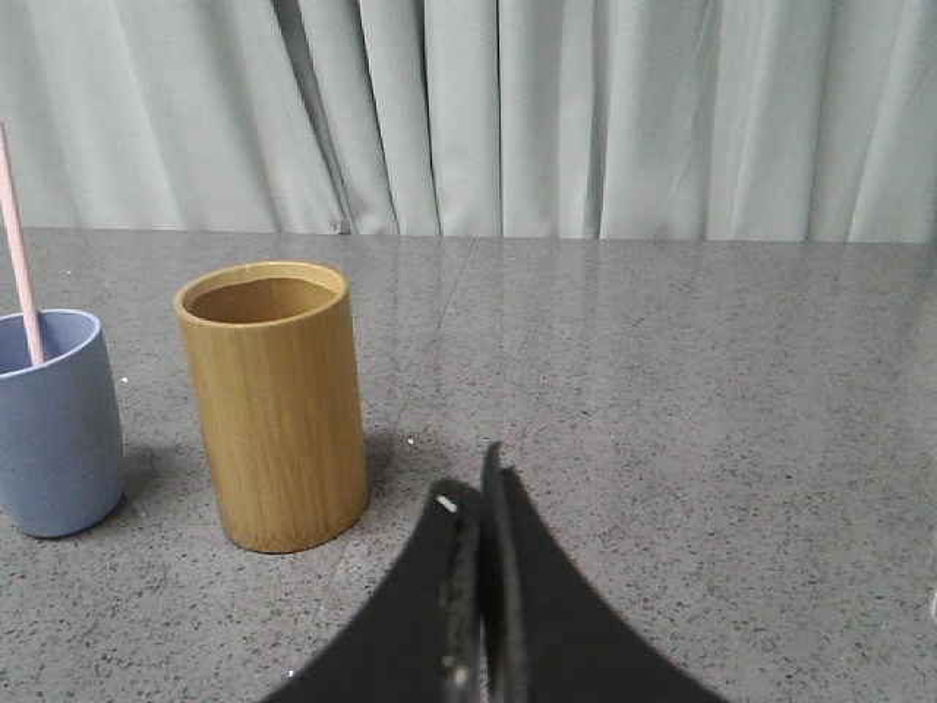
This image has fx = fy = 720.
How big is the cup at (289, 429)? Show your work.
Real span ≈ 15.1 cm
Opposite edges: (254, 263), (315, 545)
Apparent span = √((315 - 254)² + (545 - 263)²) = 289 px
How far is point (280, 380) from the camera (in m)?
0.328
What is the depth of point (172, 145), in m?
0.827
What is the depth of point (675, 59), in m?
0.719
